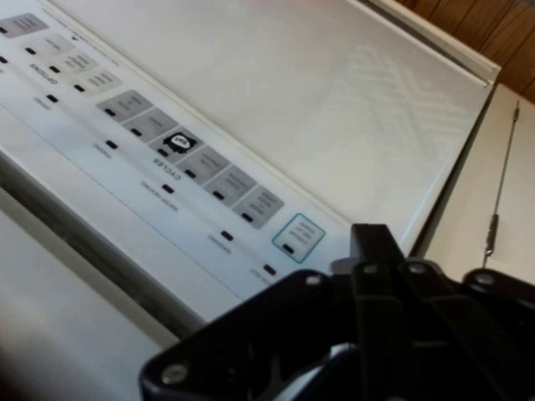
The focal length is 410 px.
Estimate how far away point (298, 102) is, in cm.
31.0
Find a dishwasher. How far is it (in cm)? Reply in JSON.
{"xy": [272, 111], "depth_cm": 28.2}
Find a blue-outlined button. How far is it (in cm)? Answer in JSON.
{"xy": [300, 239], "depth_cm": 20.0}
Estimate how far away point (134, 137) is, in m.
0.205
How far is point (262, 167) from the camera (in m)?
0.223
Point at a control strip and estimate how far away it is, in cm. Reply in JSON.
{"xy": [141, 170], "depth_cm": 19.4}
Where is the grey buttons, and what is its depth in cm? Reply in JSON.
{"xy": [231, 186], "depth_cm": 20.6}
